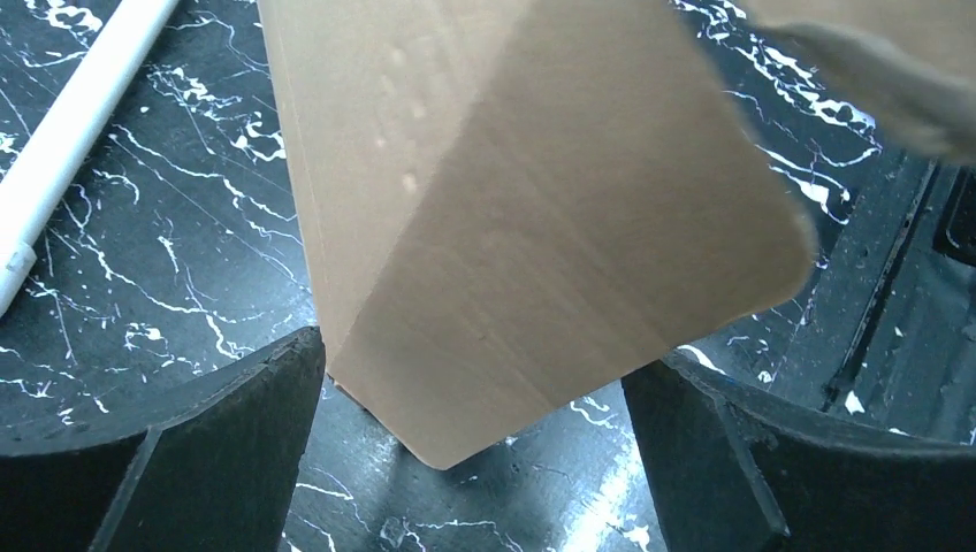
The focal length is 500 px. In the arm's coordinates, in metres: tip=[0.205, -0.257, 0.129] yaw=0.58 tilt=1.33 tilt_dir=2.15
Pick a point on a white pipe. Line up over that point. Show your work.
White pipe: pixel (38, 177)
Where the gripper would land: (465, 414)
Offset right in the picture ≈ -0.242 m
Offset up in the picture ≈ 0.121 m
Picture right, in the arm's axes = (cos(yaw), sin(yaw)) = (cos(0.58), sin(0.58)) = (0.836, 0.548)
Picture up, in the arm's axes = (-sin(yaw), cos(yaw)) = (-0.548, 0.836)
Move = offset right × picture right + offset up × picture up = -0.242 × (0.836, 0.548) + 0.121 × (-0.548, 0.836) = (-0.269, -0.031) m
Goal = tip + move = (0.205, -0.257) + (-0.269, -0.031) = (-0.064, -0.288) m
Distance to move = √((-0.269)² + (-0.031)²) = 0.271 m
Already lined up (within 0.02 m)? 0.271 ≥ 0.02, so no
